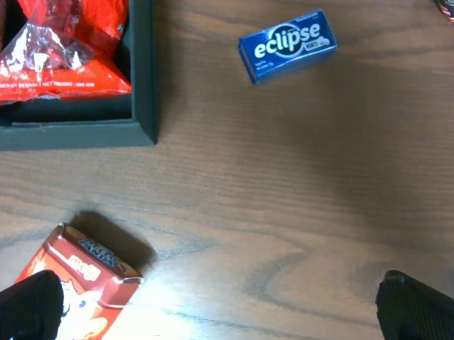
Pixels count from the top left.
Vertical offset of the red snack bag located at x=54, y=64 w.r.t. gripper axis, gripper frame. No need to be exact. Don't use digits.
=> Five centimetres up
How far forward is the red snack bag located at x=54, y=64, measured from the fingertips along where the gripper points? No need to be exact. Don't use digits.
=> Seventeen centimetres
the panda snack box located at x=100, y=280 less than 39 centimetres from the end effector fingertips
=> Yes
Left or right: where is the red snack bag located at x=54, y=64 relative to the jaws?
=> Left
